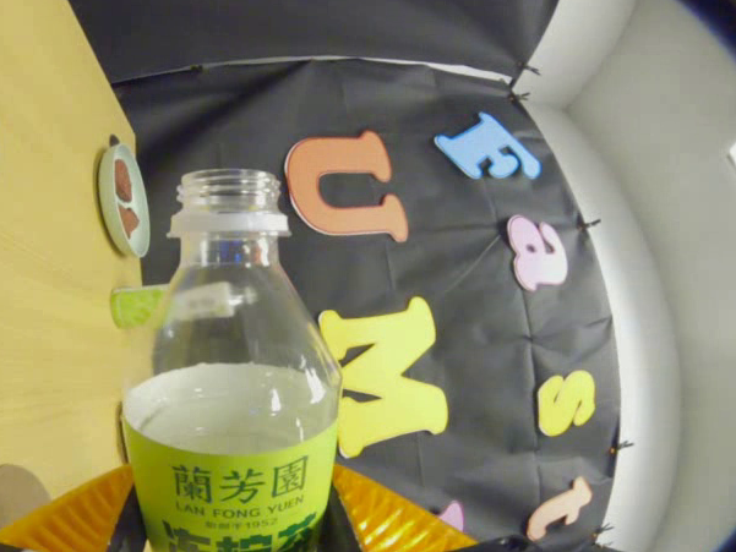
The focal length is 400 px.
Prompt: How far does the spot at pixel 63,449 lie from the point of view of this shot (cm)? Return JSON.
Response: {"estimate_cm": 24.1}

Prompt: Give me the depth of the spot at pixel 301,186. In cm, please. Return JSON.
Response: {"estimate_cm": 82.1}

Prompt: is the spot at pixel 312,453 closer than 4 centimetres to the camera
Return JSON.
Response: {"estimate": false}

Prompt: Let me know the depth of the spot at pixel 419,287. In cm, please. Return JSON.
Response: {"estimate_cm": 84.2}

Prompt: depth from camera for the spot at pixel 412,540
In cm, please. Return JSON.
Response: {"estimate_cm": 8.2}

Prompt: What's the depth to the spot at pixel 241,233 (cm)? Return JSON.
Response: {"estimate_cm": 9.6}

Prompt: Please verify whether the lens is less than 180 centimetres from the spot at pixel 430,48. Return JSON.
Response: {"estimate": true}

